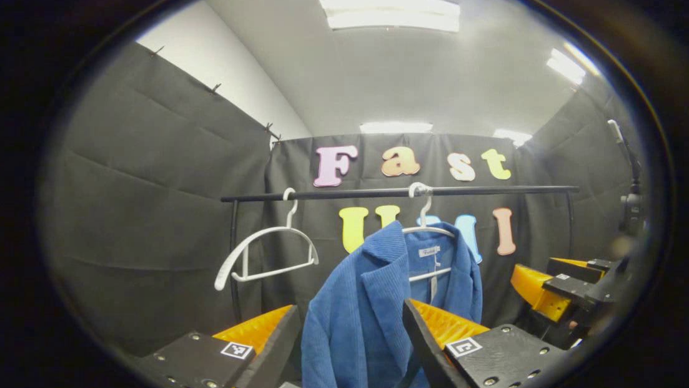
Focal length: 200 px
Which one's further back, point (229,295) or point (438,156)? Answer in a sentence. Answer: Point (438,156) is further away.
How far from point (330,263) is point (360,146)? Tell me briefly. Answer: Estimated: 86.4 centimeters.
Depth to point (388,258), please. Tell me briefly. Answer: Close to 25.7 centimeters.
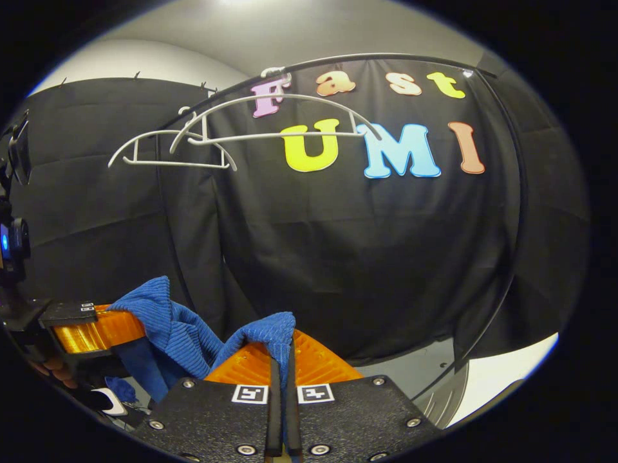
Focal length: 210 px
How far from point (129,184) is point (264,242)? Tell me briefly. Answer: Estimated: 73.3 centimeters.
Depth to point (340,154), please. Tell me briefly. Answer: Close to 85.7 centimeters.
